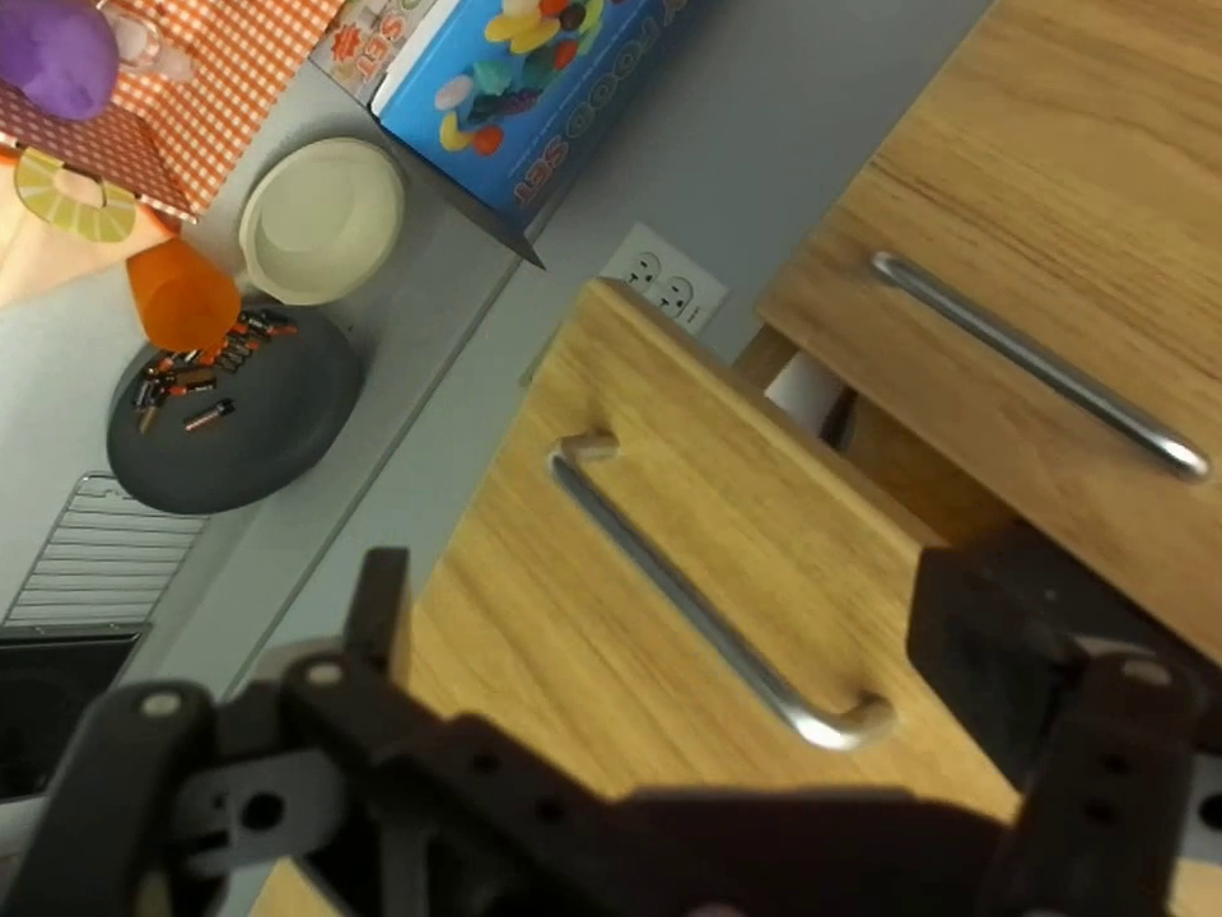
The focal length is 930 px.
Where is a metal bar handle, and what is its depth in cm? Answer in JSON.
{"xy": [900, 271], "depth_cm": 30.3}
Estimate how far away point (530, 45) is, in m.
0.619
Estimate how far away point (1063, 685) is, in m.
0.121
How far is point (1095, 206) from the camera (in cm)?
27.5
